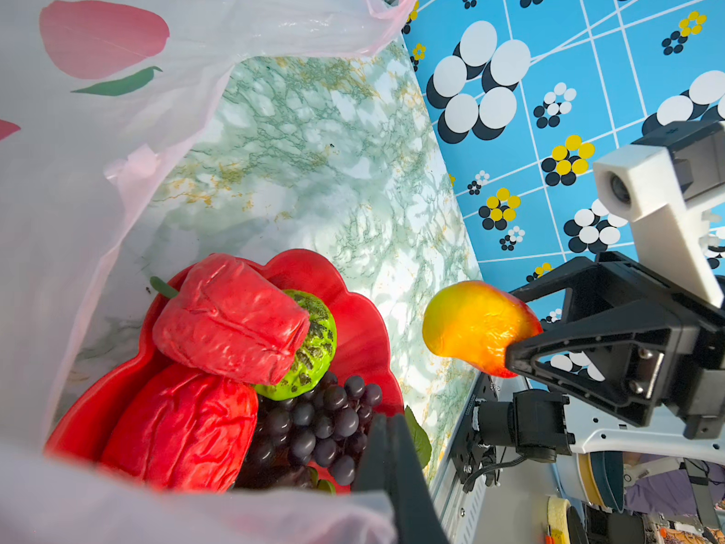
**Question:** Measure the straight-line distance from the mango @ (471, 326) to the surface at (381, 332).
**Answer:** Roughly 158 mm in a straight line.

**Question:** Measure the straight-line distance from the surface at (256, 99) to the surface at (489, 230).
**Answer:** Roughly 585 mm in a straight line.

**Question:** Measure the straight-line distance from the surface at (554, 115) to the surface at (569, 414).
**Answer:** Roughly 512 mm in a straight line.

